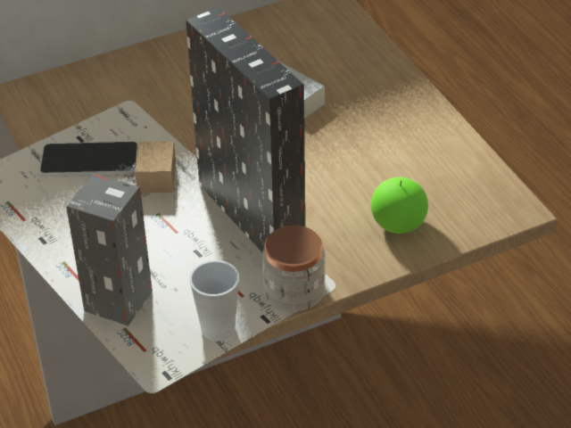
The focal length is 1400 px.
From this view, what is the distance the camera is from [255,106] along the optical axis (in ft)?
6.12

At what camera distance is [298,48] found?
2.41 metres

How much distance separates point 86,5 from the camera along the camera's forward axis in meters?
2.33

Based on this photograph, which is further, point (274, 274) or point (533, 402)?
point (533, 402)

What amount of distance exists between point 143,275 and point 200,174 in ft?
0.81

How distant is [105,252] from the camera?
186.3 cm

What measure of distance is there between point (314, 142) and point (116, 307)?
475 mm

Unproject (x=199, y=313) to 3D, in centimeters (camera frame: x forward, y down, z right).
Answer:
(189.8, 13.4, -11.6)

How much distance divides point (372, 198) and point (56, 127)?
553 millimetres

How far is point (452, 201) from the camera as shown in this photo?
2125 mm

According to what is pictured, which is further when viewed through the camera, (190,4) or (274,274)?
(190,4)

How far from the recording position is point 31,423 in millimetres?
2974

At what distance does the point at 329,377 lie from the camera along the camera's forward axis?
3051 mm

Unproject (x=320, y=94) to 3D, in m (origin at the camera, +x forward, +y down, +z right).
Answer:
(2.276, -0.194, 0.057)

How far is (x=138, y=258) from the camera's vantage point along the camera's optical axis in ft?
6.30

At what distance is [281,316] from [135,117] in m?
0.50

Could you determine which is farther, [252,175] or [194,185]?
[194,185]
